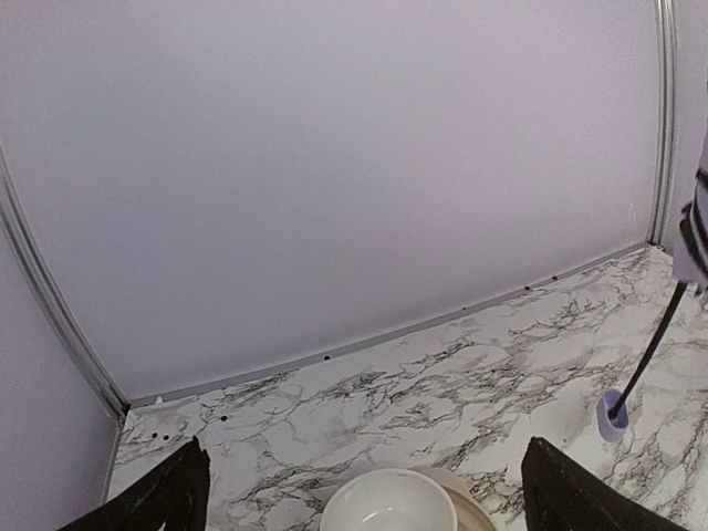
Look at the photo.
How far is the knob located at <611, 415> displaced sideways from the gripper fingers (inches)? 9.6 inches right
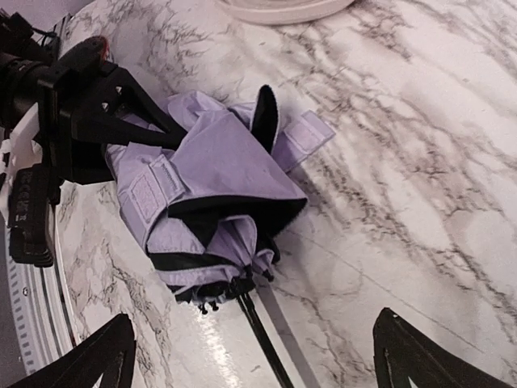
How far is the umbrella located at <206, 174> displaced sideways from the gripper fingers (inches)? 1.0 inches left
